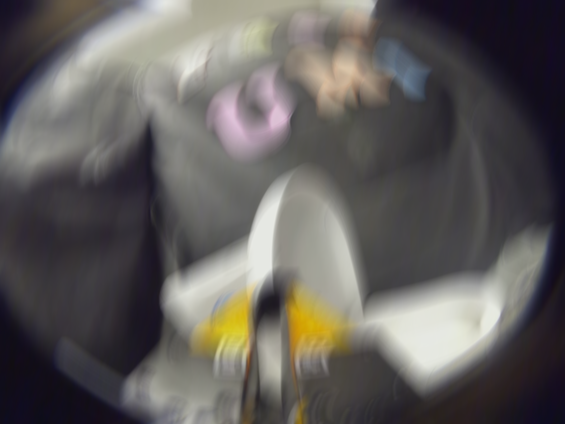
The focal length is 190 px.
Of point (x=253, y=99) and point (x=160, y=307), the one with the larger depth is point (x=253, y=99).
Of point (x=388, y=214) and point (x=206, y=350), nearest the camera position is point (x=206, y=350).
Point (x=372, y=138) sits 587 millimeters from the camera.
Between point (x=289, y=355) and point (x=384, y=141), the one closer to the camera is point (x=289, y=355).
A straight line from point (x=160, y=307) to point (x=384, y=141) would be 1009 millimeters long.
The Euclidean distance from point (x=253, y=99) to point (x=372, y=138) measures 471 millimeters.
